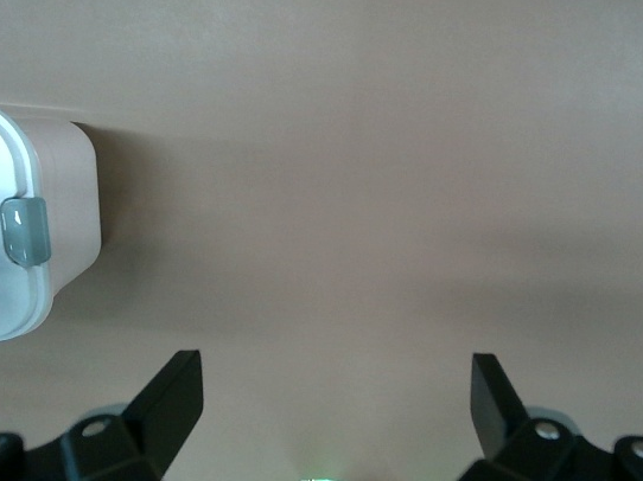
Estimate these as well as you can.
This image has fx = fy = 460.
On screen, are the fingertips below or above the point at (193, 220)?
below
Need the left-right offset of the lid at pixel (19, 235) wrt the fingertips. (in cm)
30.6 centimeters left
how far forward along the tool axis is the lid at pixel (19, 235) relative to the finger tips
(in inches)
around 9.9 inches
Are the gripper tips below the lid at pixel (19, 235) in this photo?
yes
